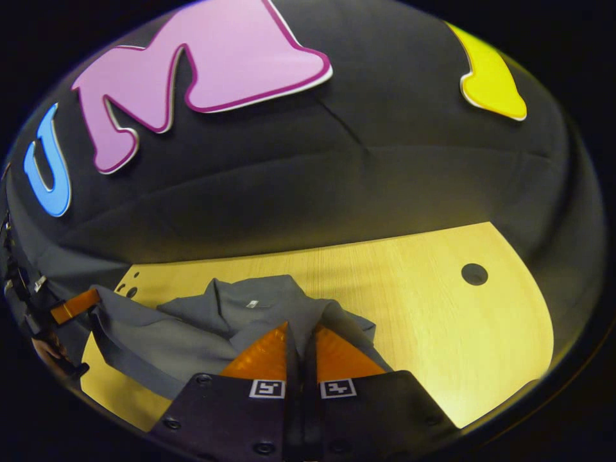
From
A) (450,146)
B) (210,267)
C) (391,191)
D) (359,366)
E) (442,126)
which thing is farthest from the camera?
(210,267)

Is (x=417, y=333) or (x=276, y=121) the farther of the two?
(x=417, y=333)

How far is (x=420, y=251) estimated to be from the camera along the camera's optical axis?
349 mm

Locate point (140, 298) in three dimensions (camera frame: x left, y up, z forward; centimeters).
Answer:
(45.3, -20.6, 39.2)

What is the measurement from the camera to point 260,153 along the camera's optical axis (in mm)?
219

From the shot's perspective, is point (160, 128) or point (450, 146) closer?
point (160, 128)

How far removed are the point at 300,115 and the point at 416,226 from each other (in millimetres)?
306

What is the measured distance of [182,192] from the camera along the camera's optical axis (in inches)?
10.11

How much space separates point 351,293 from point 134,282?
0.64 meters

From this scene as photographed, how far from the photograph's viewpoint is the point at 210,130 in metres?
0.18

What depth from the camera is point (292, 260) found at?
408 mm

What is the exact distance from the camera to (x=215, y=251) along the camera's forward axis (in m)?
0.42

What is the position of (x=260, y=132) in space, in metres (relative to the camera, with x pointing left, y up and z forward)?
(0.050, 0.123, 0.196)

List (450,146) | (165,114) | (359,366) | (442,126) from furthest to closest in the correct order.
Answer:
1. (450,146)
2. (442,126)
3. (165,114)
4. (359,366)

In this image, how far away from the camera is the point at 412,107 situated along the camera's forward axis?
166 millimetres

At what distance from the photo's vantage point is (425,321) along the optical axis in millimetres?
237

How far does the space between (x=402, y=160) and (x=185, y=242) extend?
0.43 meters

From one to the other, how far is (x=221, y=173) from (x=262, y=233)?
0.15 meters

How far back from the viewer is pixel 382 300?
0.29 meters

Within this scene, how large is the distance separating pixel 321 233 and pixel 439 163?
24.0 centimetres

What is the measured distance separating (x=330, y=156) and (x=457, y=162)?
19.1 centimetres

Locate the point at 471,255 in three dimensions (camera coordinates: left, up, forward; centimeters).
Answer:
(-31.9, -4.9, 30.3)

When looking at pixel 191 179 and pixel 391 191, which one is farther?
pixel 391 191
